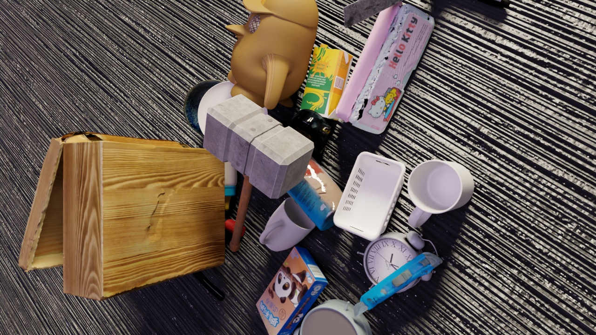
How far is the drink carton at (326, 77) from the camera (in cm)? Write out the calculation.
Endpoints: (338, 49), (322, 116)
Actual size ≈ 12.2 cm
Size in the image = √((338 − 322)² + (116 − 49)²) = 69 px
Focal length ≈ 430 px
Depth = focal length × actual size ÷ size in the image = 430 × 12.2 ÷ 69 = 76.0 cm
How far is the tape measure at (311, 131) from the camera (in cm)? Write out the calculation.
Endpoints: (294, 114), (322, 150)
Actual size ≈ 7.8 cm
Size in the image = √((322 − 294)² + (150 − 114)²) = 46 px
Depth = focal length × actual size ÷ size in the image = 430 × 7.8 ÷ 46 = 72.9 cm
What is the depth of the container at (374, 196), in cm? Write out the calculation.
Endpoints: (386, 157), (355, 234)
Actual size ≈ 13.3 cm
Size in the image = √((386 − 355)² + (234 − 157)²) = 83 px
Depth = focal length × actual size ÷ size in the image = 430 × 13.3 ÷ 83 = 68.9 cm
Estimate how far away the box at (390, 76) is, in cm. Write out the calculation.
Endpoints: (412, 5), (357, 128)
Actual size ≈ 21.4 cm
Size in the image = √((412 − 357)² + (128 − 5)²) = 135 px
Depth = focal length × actual size ÷ size in the image = 430 × 21.4 ÷ 135 = 68.2 cm
